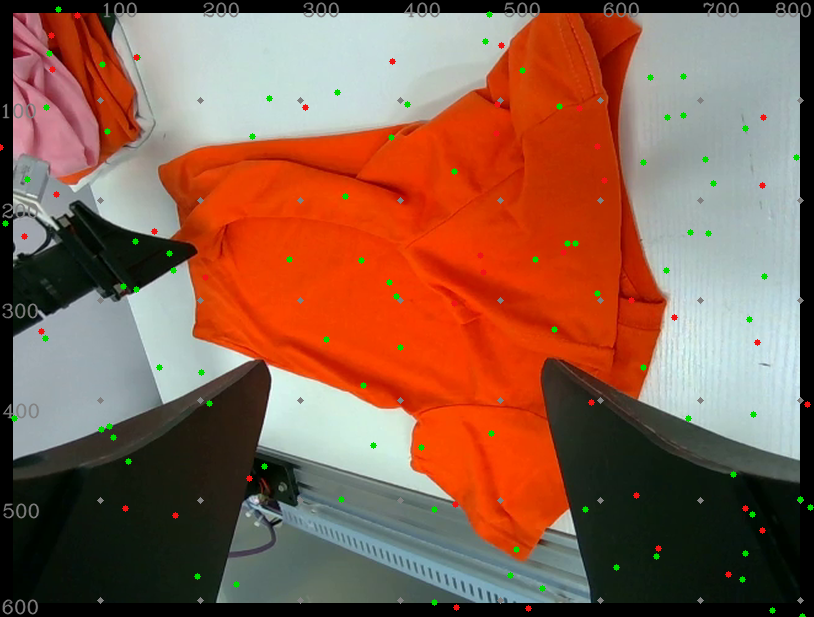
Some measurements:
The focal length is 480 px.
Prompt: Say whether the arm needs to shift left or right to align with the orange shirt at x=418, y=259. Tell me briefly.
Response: Going by the photo, right.

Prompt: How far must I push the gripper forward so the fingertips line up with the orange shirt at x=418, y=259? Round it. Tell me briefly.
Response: About 0.21 m.

